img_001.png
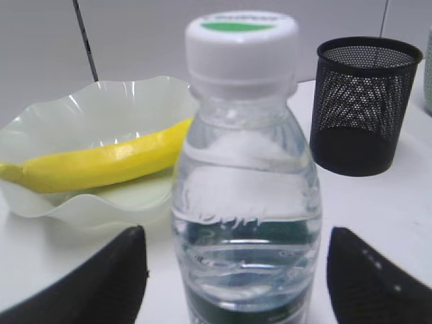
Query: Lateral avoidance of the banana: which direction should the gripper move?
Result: right
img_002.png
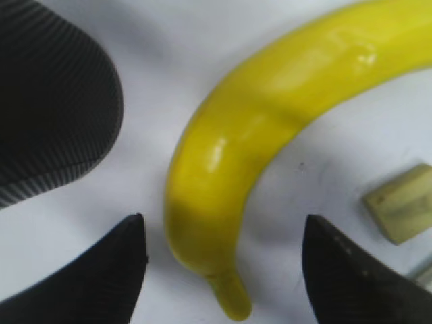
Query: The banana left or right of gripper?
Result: right
